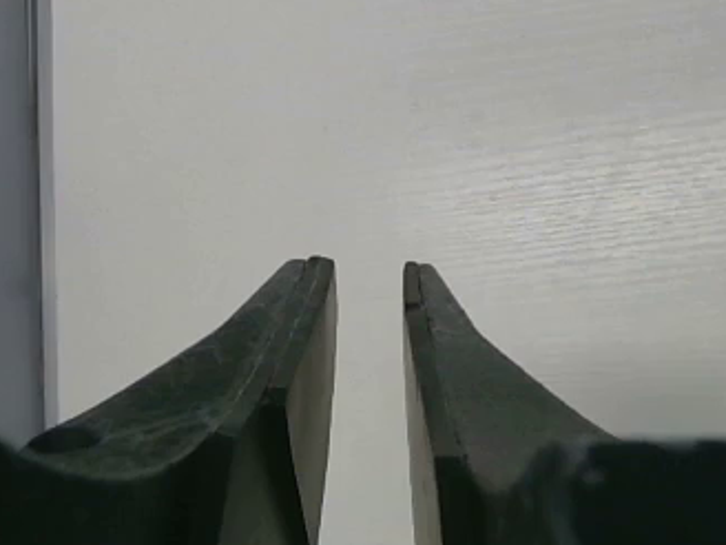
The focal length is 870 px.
pixel (271, 32) depth estimate ... 37 cm
pixel (350, 278) observed depth ... 36 cm
pixel (288, 171)–pixel (65, 78) distance ... 13 cm
depth to pixel (574, 107) ... 33 cm
distance camera to pixel (65, 78) ... 41 cm
camera depth of pixel (220, 160) ... 38 cm
estimated 3D distance, pixel (220, 160) to pixel (271, 32) ... 6 cm
